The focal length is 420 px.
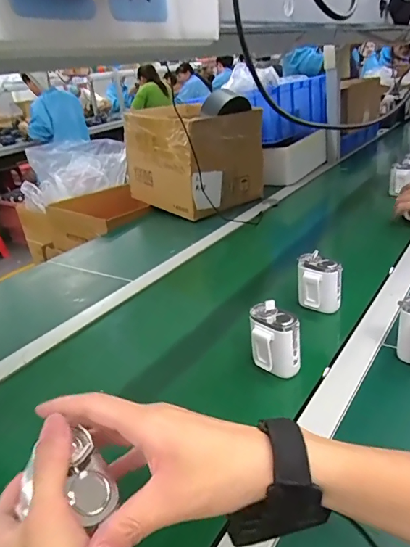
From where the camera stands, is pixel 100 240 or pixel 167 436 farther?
pixel 100 240

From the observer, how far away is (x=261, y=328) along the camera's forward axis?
54.0cm

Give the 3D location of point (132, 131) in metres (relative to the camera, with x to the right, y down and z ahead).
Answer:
(-0.217, -0.422, 1.264)

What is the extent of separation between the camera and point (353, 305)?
44.66 inches

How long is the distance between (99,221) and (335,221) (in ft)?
2.209

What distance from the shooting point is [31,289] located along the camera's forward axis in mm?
906

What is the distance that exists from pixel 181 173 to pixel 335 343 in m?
0.637

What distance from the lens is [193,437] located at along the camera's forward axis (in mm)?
262

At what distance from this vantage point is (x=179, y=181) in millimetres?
1145

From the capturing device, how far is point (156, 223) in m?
1.269

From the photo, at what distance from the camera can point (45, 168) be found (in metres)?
1.547

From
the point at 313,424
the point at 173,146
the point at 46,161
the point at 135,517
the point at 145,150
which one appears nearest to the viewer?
the point at 135,517

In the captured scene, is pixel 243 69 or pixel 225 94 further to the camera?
pixel 243 69

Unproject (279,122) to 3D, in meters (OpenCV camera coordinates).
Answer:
(0.245, -0.491, 1.387)

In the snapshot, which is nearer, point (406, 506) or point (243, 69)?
point (406, 506)

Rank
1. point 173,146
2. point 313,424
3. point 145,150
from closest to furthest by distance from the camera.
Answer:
point 313,424
point 173,146
point 145,150

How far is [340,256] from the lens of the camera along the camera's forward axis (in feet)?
3.868

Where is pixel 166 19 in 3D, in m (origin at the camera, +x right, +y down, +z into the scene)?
(-0.016, -0.109, 0.183)

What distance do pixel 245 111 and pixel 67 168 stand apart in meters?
0.770

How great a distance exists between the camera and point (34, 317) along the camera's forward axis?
2.771ft

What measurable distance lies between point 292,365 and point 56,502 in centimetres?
36.2

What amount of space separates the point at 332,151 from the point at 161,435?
151.7cm

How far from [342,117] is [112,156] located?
923 mm
